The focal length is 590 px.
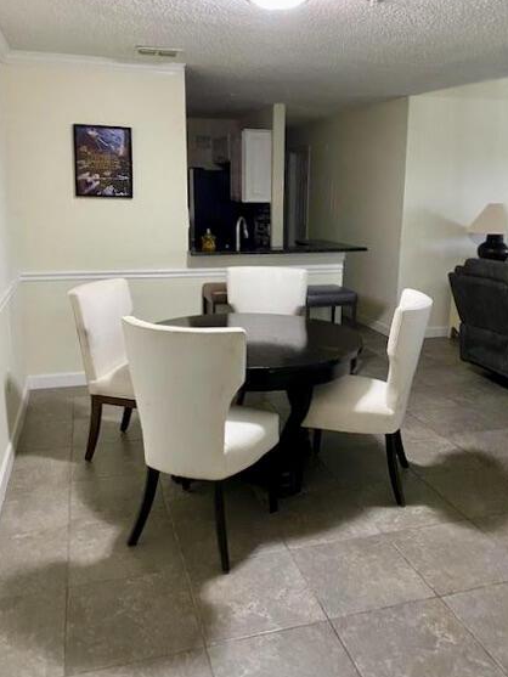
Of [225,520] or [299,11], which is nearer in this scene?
[225,520]

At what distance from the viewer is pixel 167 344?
1974mm

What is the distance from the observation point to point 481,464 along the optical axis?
3038 mm

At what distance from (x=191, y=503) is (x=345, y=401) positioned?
2.71 feet

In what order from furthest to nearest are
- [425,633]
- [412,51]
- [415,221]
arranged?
[415,221]
[412,51]
[425,633]

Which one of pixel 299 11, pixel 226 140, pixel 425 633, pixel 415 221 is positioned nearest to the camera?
pixel 425 633

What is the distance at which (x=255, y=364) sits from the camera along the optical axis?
238cm

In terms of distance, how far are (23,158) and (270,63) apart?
1.73m

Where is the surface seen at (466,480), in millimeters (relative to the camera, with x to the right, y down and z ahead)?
(1033, 692, 2866)

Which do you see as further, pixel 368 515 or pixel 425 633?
pixel 368 515

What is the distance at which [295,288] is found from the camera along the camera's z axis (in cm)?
376

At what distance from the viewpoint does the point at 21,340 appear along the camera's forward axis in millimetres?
3916

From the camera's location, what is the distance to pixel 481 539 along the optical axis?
2.38 m

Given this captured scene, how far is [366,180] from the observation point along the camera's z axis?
20.1 ft

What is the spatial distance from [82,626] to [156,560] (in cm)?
39

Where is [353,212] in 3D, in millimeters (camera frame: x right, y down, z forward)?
(1092, -1393, 6468)

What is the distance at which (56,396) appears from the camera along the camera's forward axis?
13.2 ft

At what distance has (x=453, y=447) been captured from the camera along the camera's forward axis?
10.6 ft

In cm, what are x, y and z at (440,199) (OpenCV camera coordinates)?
(175, -130, 548)

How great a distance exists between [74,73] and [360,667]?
146 inches

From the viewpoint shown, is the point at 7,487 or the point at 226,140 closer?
the point at 7,487

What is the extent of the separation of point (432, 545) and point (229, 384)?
1.08m

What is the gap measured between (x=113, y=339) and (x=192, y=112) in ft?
14.6
